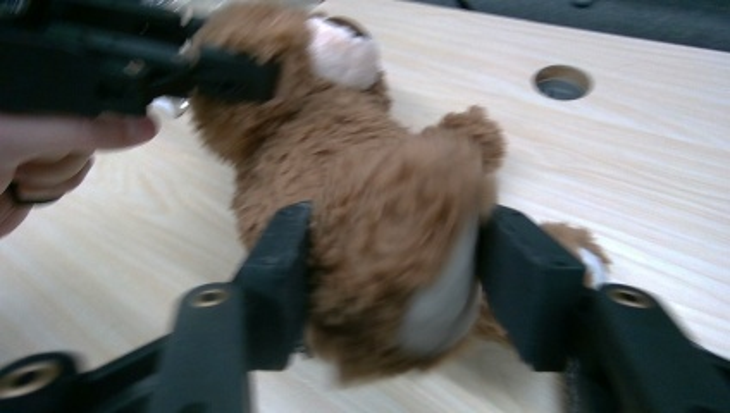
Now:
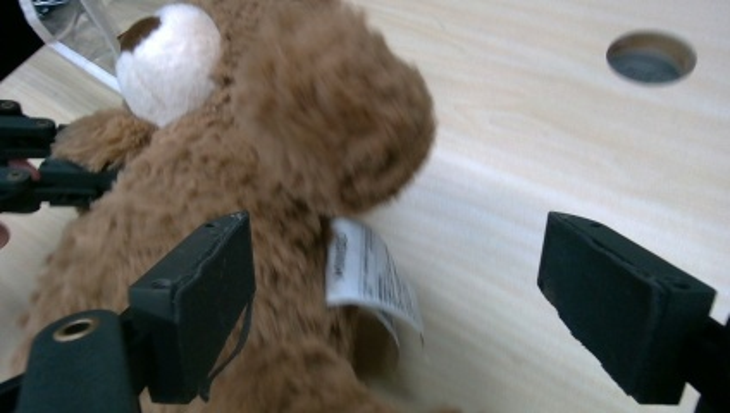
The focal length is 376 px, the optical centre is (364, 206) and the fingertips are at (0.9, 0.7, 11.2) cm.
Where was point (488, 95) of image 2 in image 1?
[449, 106]
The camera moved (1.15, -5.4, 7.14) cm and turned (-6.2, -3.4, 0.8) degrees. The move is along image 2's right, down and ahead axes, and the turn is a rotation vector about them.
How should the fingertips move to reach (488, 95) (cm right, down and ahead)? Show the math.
Same point in image 1: (449, 106)
Lens distortion: small
Without the rotation = (449, 106) rotated by (6.2, 3.4, -0.8) degrees = (475, 58)
Shift in y = 58 - 95 = -37 px
Pixels from centre = 58 - 206 = -148 px
Depth = (focal length × move down - pixels from centre × move ahead) / shift = (376 × (-5.4) - (-148) × 7.14) / (-37) = (-2030.4 - (-1056.72)) / (-37) = -973.68 / (-37) = 26.3 cm
Right of the camera = (x - centre x) × depth / focal length = (488 - 364) × 26.3 / 376 = 8.7 cm
Down from the camera = (y - centre y) × depth / focal length = (95 - 206) × 26.3 / 376 = -7.8 cm
From the fingertips = (right, down, depth) - fingertips = (8.7, -7.8, 26.3) - (0.9, 0.7, 11.2) = (7.8, -8.5, 15.1) cm
Between the fingers? no
